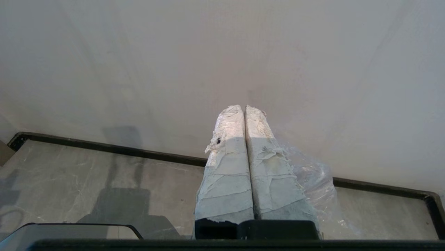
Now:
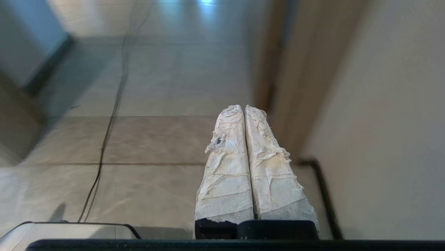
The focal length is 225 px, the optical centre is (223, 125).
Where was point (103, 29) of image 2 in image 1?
out of view
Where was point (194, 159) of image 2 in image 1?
[97, 159]
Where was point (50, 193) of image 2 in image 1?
out of view
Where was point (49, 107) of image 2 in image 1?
out of view
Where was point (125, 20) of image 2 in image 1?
out of view
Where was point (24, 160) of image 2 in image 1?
out of view
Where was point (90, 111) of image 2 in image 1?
out of view
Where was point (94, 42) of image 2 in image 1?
out of view
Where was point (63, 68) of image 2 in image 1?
out of view
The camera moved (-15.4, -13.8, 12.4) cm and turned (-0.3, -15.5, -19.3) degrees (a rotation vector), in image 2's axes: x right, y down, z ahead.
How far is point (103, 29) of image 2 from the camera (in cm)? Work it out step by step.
Match in image 1: out of view, so can't triangulate
Depth ≈ 160.4 cm
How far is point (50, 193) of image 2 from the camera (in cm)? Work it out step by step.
Match in image 1: out of view, so can't triangulate
Depth ≈ 81.2 cm
